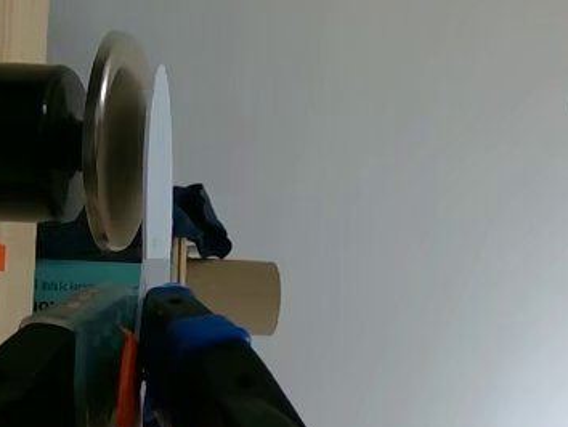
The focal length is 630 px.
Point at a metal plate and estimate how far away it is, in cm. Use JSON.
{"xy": [113, 121], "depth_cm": 12.8}
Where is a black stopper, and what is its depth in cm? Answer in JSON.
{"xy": [5, 142], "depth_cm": 13.1}
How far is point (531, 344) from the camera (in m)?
1.24
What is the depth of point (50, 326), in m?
0.10
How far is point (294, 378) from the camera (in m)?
1.37
